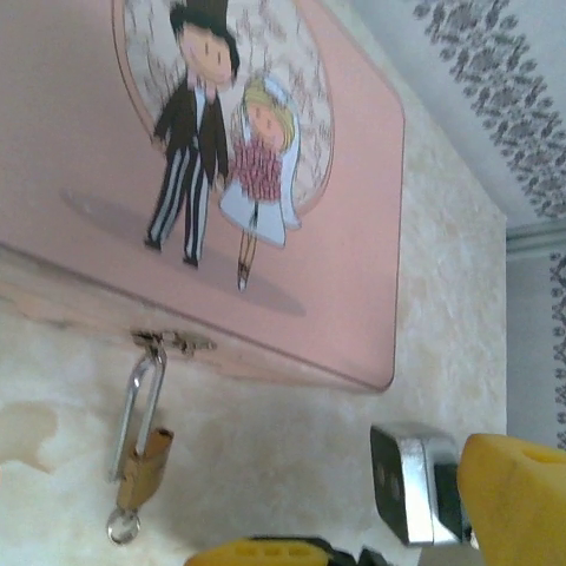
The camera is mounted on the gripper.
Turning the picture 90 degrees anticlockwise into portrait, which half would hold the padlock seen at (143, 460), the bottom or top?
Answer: bottom
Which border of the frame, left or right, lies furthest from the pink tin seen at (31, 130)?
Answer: right
